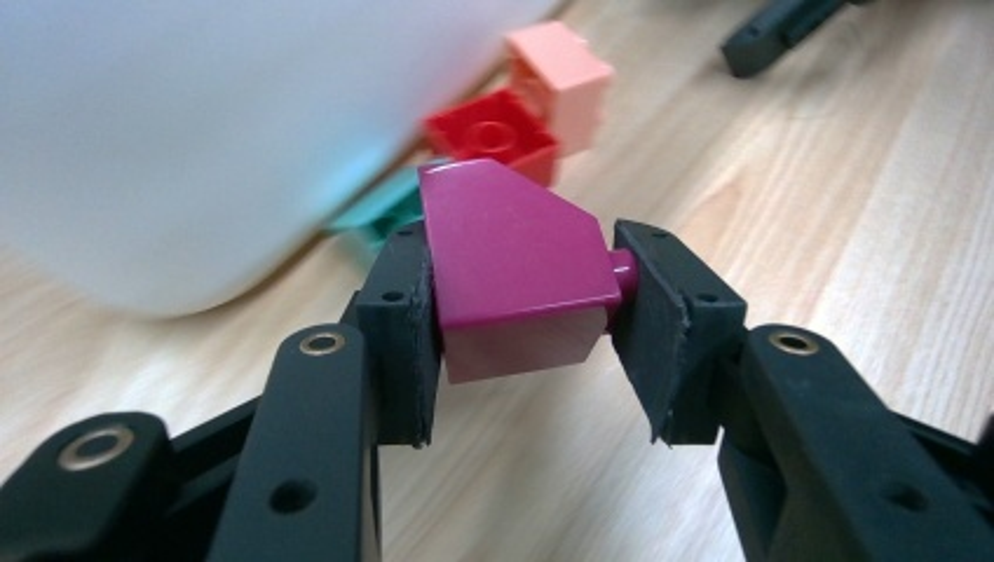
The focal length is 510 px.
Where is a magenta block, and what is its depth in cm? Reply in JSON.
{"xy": [523, 261], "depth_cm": 9.1}
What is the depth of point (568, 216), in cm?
9.8
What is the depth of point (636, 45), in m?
0.22
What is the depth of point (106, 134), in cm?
8.9
